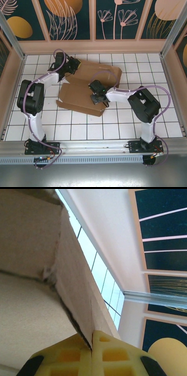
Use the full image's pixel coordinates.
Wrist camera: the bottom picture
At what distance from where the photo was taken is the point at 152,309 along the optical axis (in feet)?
2.485

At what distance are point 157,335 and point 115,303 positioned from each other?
0.267 meters

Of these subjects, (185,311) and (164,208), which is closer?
(164,208)

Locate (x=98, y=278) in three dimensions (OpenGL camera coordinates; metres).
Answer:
(0.014, 0.012, -0.447)

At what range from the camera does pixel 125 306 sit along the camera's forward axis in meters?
0.809

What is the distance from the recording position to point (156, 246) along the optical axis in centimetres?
41.1

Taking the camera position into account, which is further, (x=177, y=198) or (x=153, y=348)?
(x=153, y=348)

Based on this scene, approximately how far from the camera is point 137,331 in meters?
0.741

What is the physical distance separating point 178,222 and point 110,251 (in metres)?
0.198

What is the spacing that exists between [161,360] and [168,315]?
19.9cm

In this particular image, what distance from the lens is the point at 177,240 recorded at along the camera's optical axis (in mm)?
370

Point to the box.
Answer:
[10,306]

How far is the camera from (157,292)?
723 mm

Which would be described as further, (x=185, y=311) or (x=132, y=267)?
(x=185, y=311)

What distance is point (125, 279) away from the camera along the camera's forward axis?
65.9cm

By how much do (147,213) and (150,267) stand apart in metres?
0.241

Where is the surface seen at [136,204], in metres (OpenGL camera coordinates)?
(0.084, 0.151, -0.302)

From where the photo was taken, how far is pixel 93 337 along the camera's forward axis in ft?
0.266
